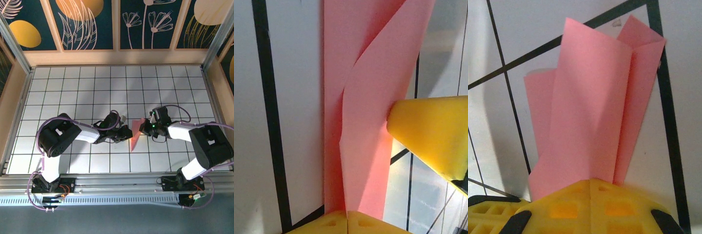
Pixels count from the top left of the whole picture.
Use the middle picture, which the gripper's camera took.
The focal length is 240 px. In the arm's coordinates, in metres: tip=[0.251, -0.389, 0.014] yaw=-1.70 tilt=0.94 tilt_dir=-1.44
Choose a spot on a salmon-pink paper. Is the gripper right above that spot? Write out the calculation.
Salmon-pink paper: at (366, 99)
Spot straight below the gripper: (334, 218)
Offset right in the picture ≈ 0.017 m
Offset up in the picture ≈ 0.047 m
Picture right, in the arm's axes = (cos(yaw), sin(yaw)) = (cos(-1.70), sin(-1.70)) = (-0.129, -0.992)
Picture up, in the arm's axes = (-sin(yaw), cos(yaw)) = (0.992, -0.129)
Move = offset right · picture right + offset up · picture up = 0.017 · (-0.129, -0.992) + 0.047 · (0.992, -0.129) = (0.044, -0.023) m
Target = tip + move = (0.251, -0.389) + (0.044, -0.023) = (0.295, -0.412) m
Length of the move = √(0.044² + (-0.023)²) = 0.050 m
Lined up (within 0.02 m)? 0.050 ≥ 0.02, so no
